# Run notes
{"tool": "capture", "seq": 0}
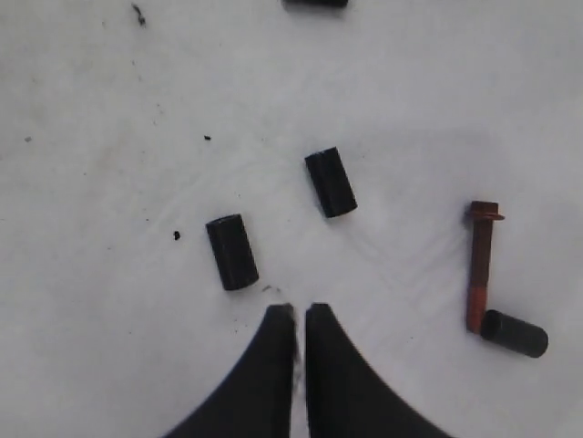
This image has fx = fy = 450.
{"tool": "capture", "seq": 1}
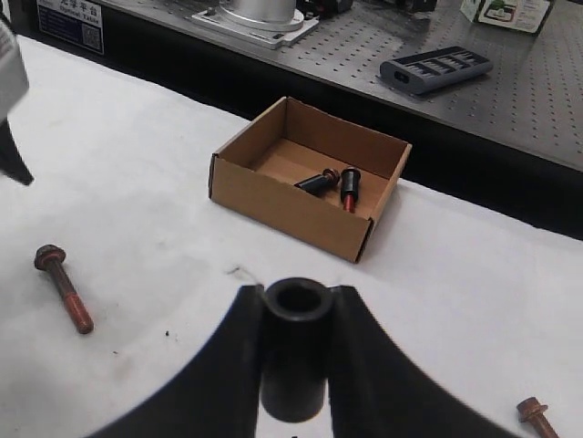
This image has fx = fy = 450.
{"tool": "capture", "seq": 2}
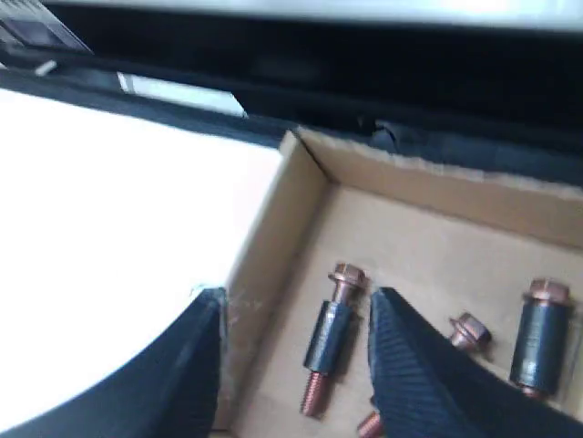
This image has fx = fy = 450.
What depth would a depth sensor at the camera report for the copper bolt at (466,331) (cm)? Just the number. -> 21.9
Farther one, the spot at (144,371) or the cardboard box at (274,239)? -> cardboard box at (274,239)
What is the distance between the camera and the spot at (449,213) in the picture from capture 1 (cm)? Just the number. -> 47.3
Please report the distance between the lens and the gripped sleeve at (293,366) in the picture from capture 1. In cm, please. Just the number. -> 10.7
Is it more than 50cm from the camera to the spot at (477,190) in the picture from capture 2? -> Nope.
